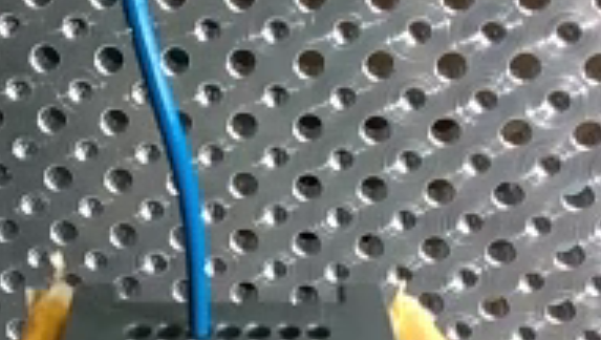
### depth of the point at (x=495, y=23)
~27.3 cm

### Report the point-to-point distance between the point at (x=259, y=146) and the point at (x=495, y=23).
~7.7 cm

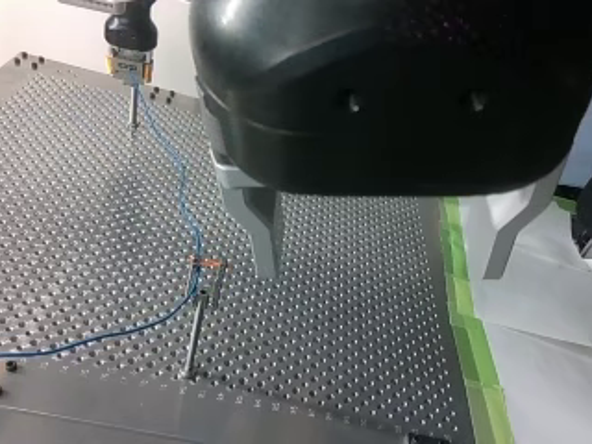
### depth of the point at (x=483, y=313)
~80.6 cm

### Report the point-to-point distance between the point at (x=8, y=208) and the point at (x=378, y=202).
~56.0 cm

